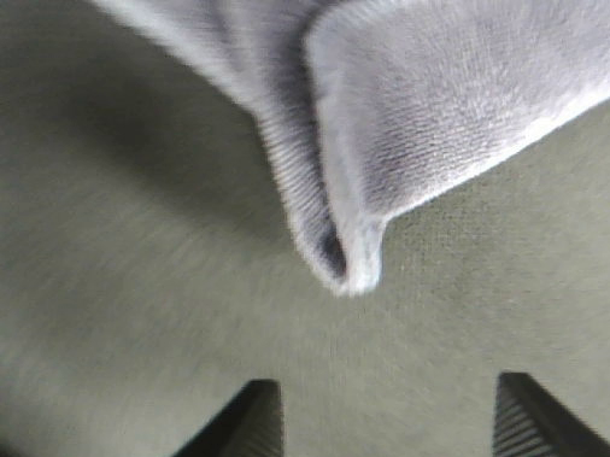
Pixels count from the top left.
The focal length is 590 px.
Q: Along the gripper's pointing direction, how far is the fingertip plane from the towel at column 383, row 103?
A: approximately 6.0 centimetres
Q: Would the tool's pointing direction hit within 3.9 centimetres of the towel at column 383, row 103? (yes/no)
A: no
